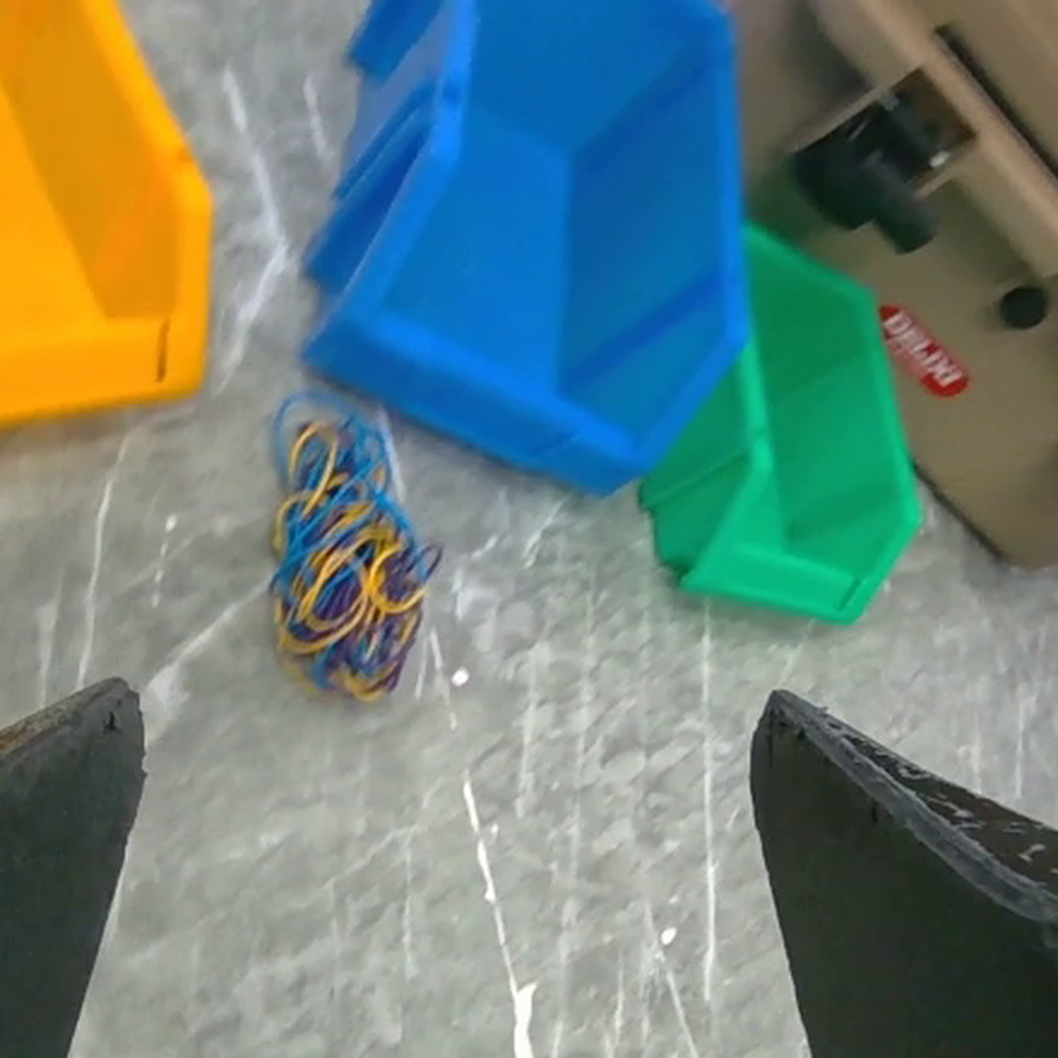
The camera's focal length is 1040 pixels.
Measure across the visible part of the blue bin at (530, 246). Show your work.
True size ≈ 18.0 cm
Opposite edges: (311, 246), (744, 246)
Size in pixels = 744 - 311 = 433 px
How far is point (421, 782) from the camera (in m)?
0.394
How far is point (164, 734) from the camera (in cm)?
34.2
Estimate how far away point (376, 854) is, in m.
0.372
